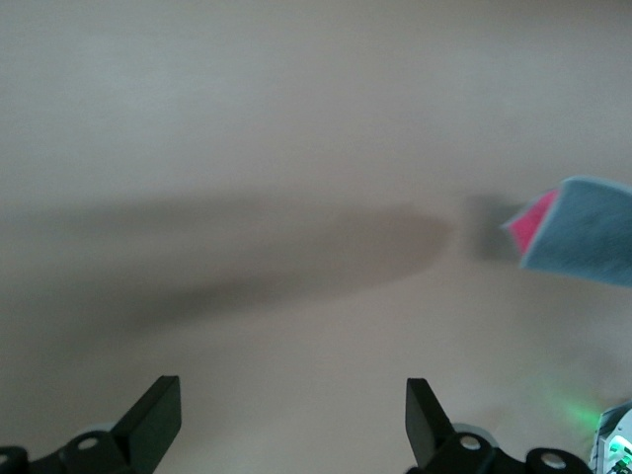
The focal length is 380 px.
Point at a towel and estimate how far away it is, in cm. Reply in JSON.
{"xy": [577, 231], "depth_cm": 42.7}
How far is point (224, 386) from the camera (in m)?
0.47
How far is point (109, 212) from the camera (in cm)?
37.4
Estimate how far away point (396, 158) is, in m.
0.48
